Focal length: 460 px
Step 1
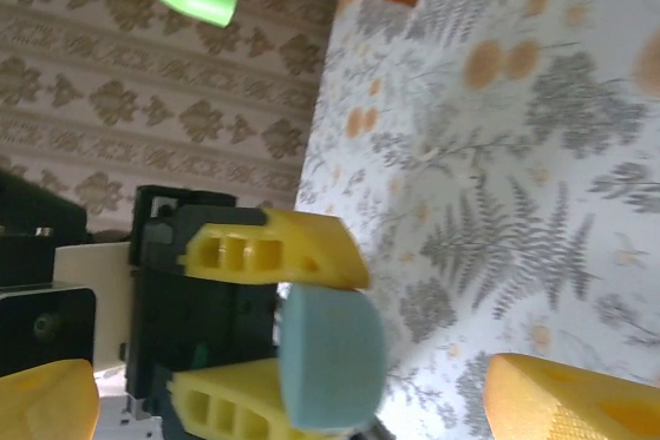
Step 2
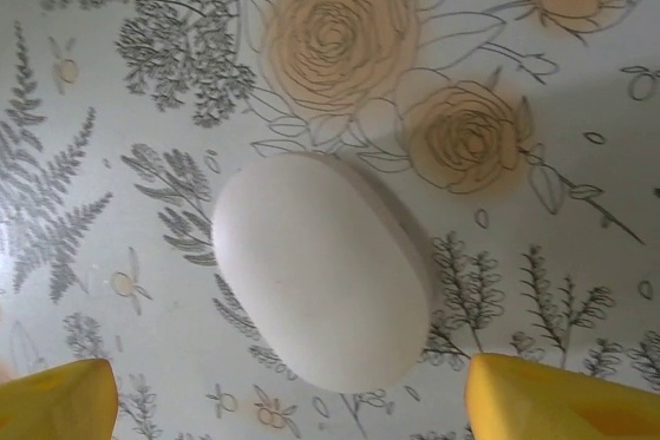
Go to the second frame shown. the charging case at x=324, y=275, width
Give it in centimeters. Approx. 6.4cm
